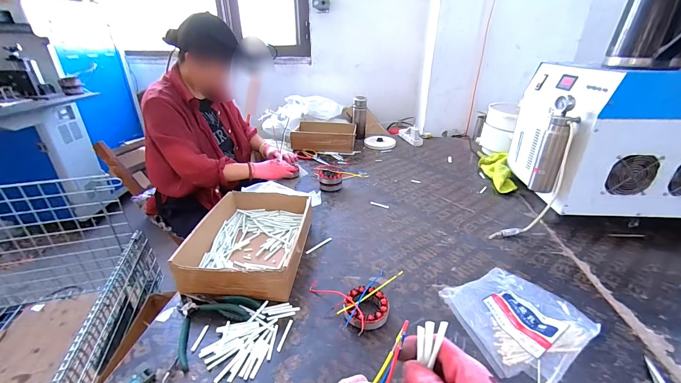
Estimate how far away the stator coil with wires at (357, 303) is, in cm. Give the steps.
Opposite edges: (310, 286), (401, 274)
True span ≈ 19.6 cm
Apparent span = √((401 - 310)² + (286 - 274)²) = 92 px
Focal length ≈ 290 px
Depth = focal length · true span / apparent span = 290 · 19.6 / 92 = 61.8 cm
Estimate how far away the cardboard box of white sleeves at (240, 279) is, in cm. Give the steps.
Opposite edges: (168, 259), (301, 259)
True span ≈ 33.4 cm
Apparent span = 301 - 168 = 133 px
Depth = focal length · true span / apparent span = 290 · 33.4 / 133 = 72.8 cm
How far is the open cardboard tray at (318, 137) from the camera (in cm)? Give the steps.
Opposite edges: (289, 134), (355, 138)
True span ≈ 33.1 cm
Apparent span = √((355 - 289)² + (138 - 134)²) = 66 px
Depth = focal length · true span / apparent span = 290 · 33.1 / 66 = 145.4 cm
